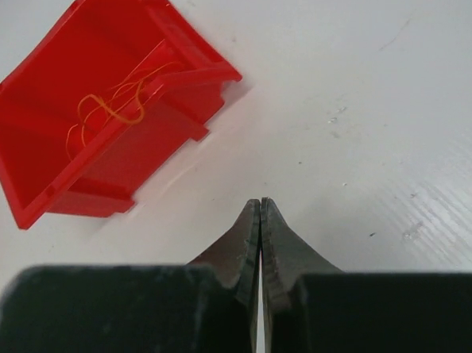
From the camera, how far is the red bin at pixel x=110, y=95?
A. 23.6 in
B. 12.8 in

B

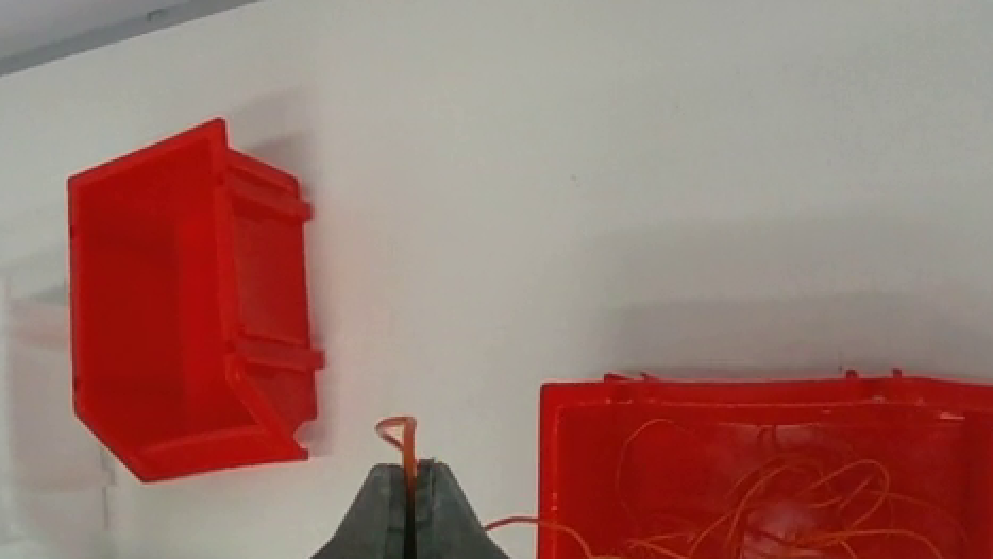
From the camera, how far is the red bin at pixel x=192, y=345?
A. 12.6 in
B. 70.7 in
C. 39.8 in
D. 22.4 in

D

